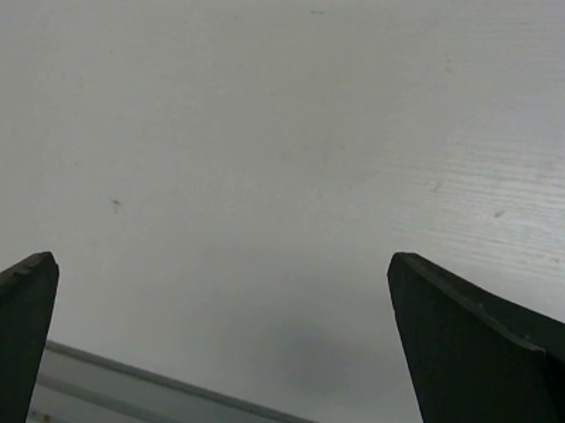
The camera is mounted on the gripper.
(1) For the log: distance between the metal rail near (193, 401) and point (290, 360), in centimeters?
Solution: 8 centimetres
(2) How far off is point (63, 101) from whoever took this picture, in centimeters?
Solution: 45 centimetres
(3) Point (4, 181) vs point (290, 360), which is nearer the lens?
Solution: Point (290, 360)
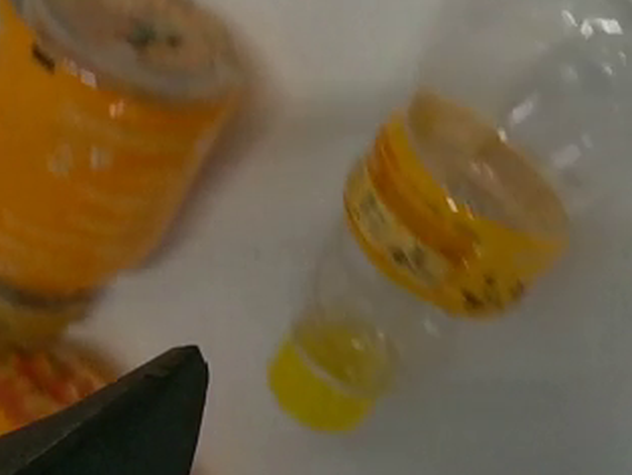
(4) For the log: distance between point (194, 197) and the yellow cap near (324, 383), in centimeters?
Solution: 8 centimetres
(5) How far off is the yellow cap near (324, 383) from whoever took this picture, in centimeters?
Solution: 22 centimetres
(6) Point (194, 197) vs the orange bottle near (79, 146), which is nearer the lens?
Solution: The orange bottle near (79, 146)
